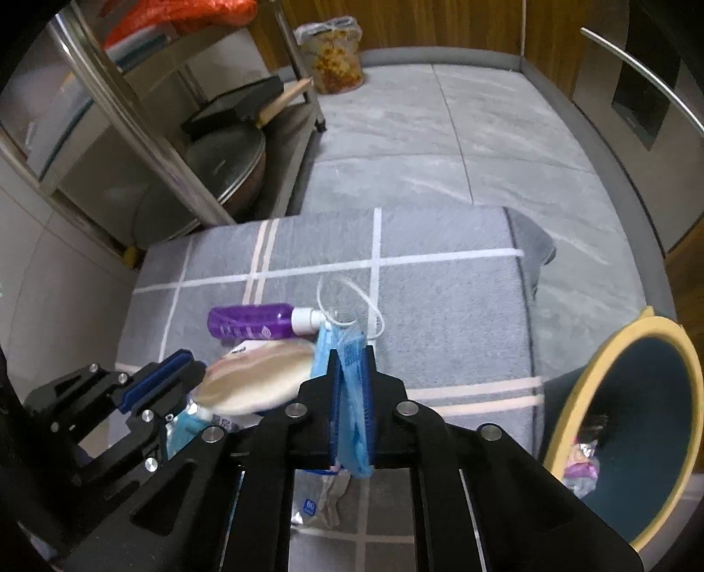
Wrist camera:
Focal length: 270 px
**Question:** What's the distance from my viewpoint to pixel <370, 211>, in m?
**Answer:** 0.27m

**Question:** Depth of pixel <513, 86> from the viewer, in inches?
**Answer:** 28in

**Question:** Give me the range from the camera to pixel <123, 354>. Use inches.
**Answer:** 11in

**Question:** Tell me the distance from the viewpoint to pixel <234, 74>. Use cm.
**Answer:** 74cm

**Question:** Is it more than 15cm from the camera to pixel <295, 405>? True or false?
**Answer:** False

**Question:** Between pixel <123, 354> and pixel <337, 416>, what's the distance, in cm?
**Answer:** 38cm

